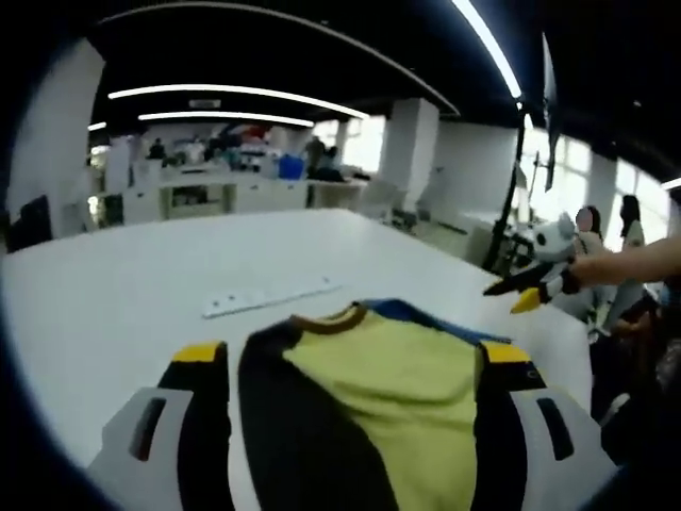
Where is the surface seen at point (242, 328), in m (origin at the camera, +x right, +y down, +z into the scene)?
(-0.159, 0.117, 0.292)

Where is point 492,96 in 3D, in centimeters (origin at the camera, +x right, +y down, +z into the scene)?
(246.7, -265.1, 265.2)

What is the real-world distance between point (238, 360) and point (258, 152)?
545.1 centimetres

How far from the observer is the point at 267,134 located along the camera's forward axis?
16.514 feet

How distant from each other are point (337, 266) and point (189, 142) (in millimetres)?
5775

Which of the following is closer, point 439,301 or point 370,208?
point 439,301

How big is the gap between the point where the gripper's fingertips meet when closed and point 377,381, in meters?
0.142

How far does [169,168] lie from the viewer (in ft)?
10.817

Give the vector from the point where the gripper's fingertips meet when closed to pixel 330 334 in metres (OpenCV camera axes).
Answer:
(-0.025, 0.071, 0.182)

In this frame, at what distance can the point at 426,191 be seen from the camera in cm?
431.4

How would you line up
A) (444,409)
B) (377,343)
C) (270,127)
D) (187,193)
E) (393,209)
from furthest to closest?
1. (270,127)
2. (187,193)
3. (393,209)
4. (377,343)
5. (444,409)

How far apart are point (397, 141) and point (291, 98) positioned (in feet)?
8.333

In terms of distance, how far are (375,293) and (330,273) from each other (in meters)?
0.114

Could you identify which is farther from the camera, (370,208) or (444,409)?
(370,208)

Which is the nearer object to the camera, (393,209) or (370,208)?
(370,208)

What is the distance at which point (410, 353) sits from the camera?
0.934 feet

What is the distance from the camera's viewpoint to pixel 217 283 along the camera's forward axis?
378mm

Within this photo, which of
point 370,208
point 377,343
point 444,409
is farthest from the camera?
point 370,208

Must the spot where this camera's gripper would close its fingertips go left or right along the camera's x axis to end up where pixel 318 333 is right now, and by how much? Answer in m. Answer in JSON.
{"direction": "left", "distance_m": 0.041}

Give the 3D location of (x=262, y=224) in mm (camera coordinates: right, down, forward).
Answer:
(-309, -89, 754)

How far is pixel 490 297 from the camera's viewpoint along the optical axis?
1.579 ft

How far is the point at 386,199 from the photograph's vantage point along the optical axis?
9.046ft

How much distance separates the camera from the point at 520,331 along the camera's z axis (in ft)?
1.158

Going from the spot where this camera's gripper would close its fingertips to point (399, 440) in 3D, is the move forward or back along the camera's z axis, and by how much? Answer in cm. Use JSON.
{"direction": "forward", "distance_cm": 3.8}

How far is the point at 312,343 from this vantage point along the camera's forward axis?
11.33 inches

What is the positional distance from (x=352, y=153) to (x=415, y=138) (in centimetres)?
193.8

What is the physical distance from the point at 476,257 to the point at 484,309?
1.764 meters
